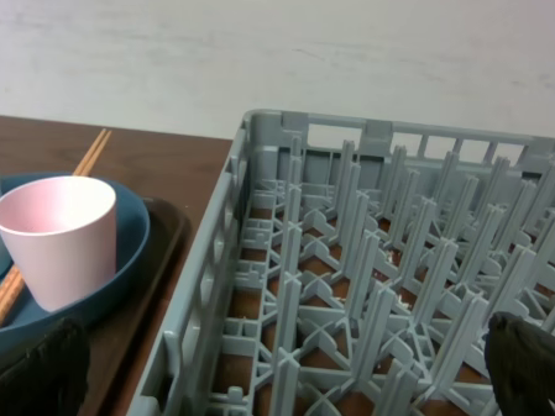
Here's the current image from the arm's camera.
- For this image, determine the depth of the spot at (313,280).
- around 32.1 cm
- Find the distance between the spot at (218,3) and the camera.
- around 50.8 cm
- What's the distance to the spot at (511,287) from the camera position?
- around 28.5 cm
